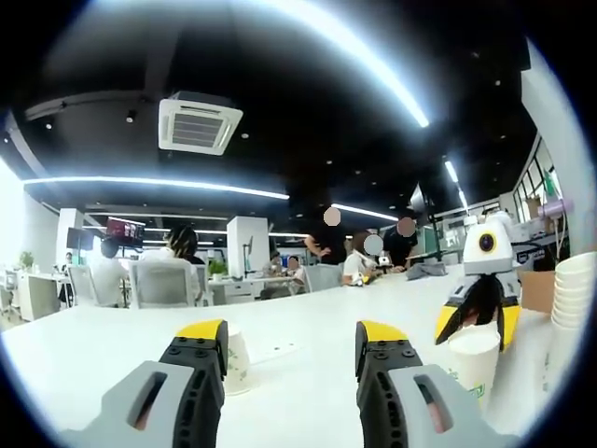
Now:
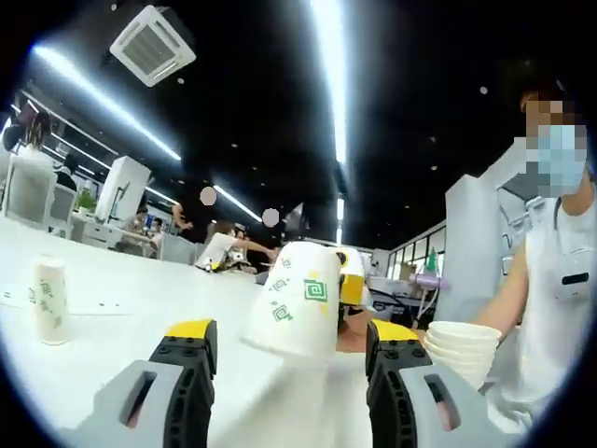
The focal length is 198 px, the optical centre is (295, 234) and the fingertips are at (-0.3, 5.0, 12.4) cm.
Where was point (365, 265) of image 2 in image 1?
[507, 230]
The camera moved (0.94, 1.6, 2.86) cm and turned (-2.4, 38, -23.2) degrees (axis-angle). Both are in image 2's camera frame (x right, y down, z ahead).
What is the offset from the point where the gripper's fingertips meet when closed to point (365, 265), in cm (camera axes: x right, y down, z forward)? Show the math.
In image 1: (507, 230)
Lens distortion: too large to triangulate
Depth ≈ 29.6 cm
Right of the camera ≈ 11.0 cm
Down from the camera ≈ 4.9 cm
Offset = (right, down, depth) - fingertips = (11.0, 4.9, 29.6) - (-0.3, 5.0, 12.4) = (11.3, -0.1, 17.2) cm
Between the fingers? no
